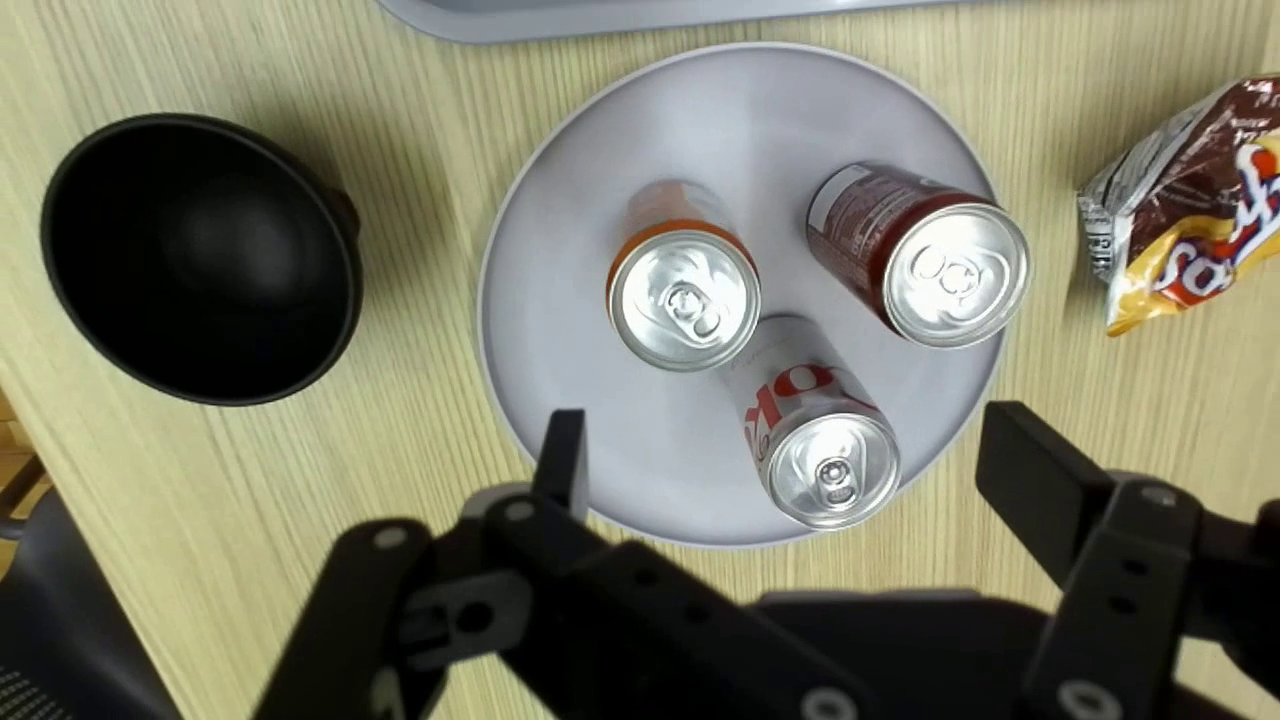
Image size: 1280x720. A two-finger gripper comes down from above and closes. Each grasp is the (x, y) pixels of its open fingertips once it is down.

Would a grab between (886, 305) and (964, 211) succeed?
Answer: No

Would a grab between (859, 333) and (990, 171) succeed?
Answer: Yes

